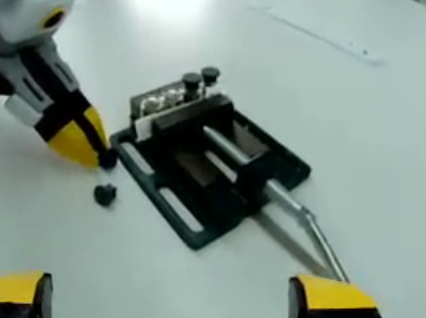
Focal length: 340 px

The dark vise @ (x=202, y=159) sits 29.0 centimeters from the camera.
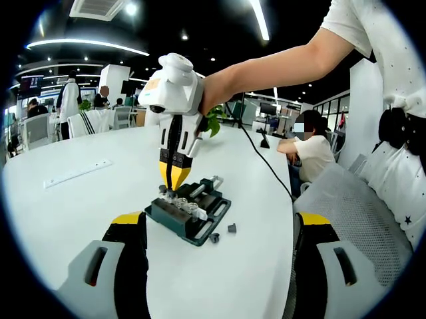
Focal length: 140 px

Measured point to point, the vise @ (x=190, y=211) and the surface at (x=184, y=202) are 2.1 centimeters apart.
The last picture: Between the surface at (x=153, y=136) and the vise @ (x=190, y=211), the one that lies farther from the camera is the surface at (x=153, y=136).
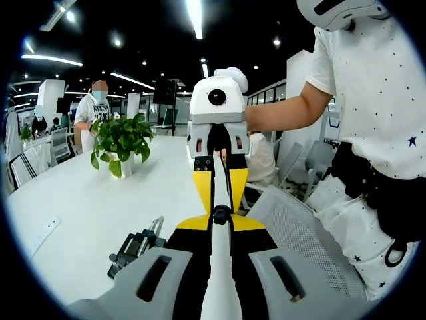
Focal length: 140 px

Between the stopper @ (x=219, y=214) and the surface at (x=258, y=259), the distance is 6.7 centimeters.
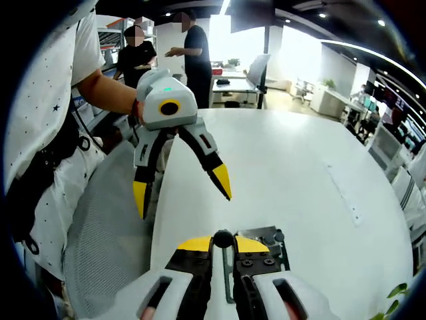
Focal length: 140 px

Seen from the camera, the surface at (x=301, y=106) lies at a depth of 321.7 centimeters.
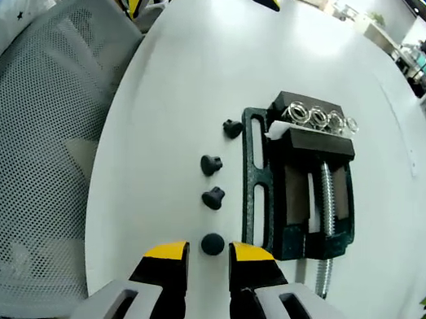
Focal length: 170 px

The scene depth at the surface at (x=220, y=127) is 17.7 centimeters.
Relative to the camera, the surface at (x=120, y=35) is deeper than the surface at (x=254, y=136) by 2.8 centimeters.
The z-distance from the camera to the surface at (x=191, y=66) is 20.7 centimeters.
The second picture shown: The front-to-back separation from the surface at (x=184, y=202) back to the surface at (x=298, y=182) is 73.5 centimeters.
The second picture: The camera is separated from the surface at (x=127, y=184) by 31.8 centimeters.
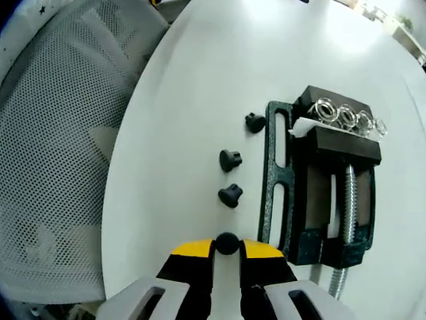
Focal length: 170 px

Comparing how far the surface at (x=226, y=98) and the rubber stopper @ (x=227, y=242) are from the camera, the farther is the surface at (x=226, y=98).
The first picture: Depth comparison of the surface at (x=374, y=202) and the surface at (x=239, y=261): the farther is the surface at (x=374, y=202).
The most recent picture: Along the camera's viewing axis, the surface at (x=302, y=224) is 10.9 centimeters out.
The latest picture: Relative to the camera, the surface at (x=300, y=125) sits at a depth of 11.2 centimeters.
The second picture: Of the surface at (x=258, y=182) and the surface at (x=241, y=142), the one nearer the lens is the surface at (x=258, y=182).
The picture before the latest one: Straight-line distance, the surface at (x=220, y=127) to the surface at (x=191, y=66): 10.3 centimeters.
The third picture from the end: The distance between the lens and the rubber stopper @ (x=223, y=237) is 11.5 centimeters.
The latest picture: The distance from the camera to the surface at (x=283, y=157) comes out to 14.6 centimeters.
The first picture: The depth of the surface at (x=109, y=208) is 27.6 centimeters.
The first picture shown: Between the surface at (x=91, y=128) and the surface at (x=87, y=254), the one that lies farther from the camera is the surface at (x=91, y=128).
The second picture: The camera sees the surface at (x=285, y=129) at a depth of 497.6 centimeters.
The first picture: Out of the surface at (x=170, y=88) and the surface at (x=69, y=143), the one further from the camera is the surface at (x=170, y=88).
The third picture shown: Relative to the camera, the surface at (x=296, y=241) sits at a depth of 21.5 centimeters.
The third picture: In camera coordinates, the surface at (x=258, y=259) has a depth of 5.3 centimeters.
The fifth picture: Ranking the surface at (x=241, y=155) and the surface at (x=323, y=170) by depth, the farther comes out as the surface at (x=241, y=155).
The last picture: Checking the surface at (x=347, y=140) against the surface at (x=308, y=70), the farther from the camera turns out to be the surface at (x=308, y=70).
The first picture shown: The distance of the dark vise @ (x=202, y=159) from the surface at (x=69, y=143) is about 11.6 centimeters.
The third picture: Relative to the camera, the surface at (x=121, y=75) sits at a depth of 364.0 centimeters.
